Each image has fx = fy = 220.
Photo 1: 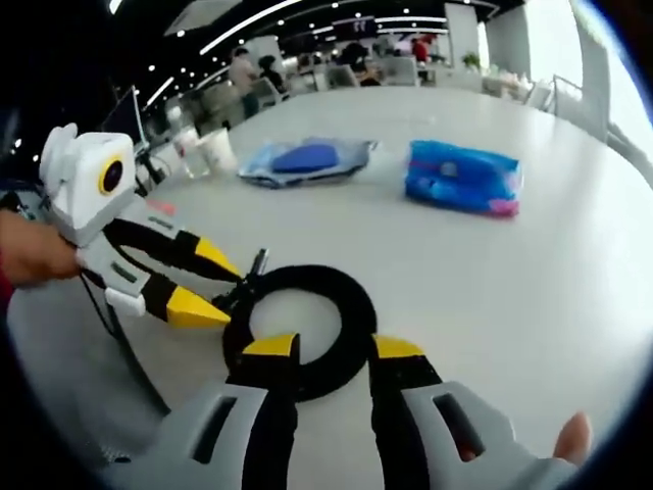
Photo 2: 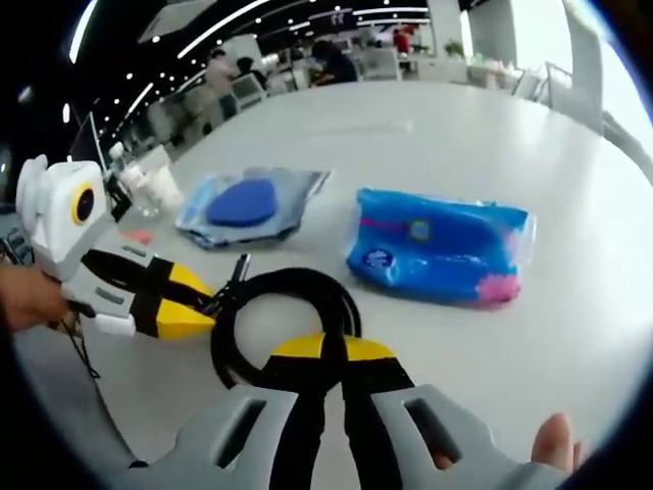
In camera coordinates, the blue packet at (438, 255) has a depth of 14 cm.
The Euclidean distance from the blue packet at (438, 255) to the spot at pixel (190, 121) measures 532 cm.
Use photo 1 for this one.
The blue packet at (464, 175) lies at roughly 19 cm from the camera.
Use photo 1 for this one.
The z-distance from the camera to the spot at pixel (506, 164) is 16 cm.
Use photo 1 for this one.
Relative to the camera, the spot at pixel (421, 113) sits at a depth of 42 cm.
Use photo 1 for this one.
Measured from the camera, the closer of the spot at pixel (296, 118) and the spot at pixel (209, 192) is the spot at pixel (209, 192).
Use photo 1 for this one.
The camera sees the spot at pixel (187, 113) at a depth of 352 cm.
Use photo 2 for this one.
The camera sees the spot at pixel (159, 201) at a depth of 28 cm.
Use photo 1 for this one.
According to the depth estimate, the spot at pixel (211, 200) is 31 cm from the camera.
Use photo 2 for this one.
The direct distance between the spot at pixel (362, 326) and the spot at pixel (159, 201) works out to 37 cm.
